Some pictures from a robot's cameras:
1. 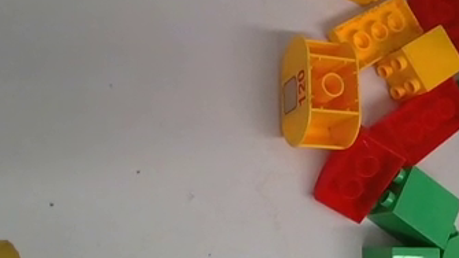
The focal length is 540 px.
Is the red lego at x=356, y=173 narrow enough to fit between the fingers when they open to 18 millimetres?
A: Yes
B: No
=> B
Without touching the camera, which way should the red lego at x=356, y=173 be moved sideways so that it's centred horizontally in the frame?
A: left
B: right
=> A
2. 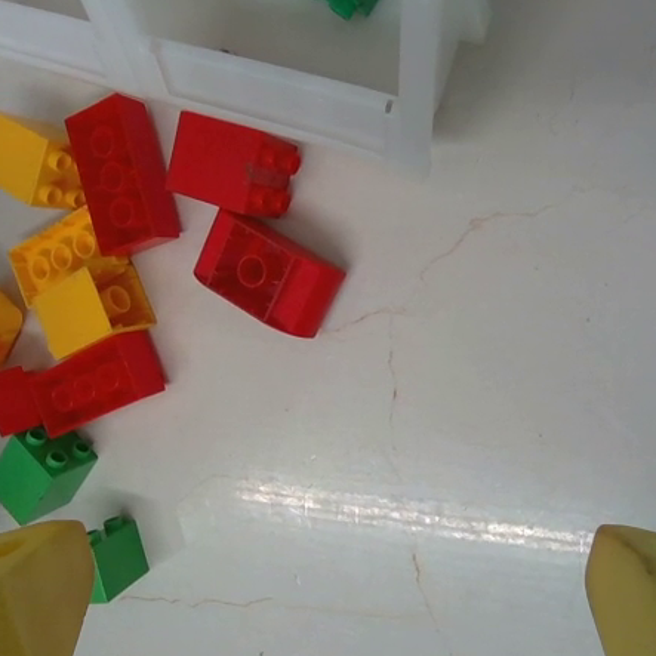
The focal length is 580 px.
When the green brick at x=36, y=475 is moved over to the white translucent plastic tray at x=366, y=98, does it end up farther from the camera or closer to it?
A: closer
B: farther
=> A
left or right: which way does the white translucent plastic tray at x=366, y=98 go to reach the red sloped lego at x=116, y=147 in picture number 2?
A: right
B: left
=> B
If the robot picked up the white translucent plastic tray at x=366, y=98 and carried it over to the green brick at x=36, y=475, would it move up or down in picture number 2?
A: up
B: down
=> B
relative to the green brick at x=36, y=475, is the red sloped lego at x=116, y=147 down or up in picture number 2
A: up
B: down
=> A
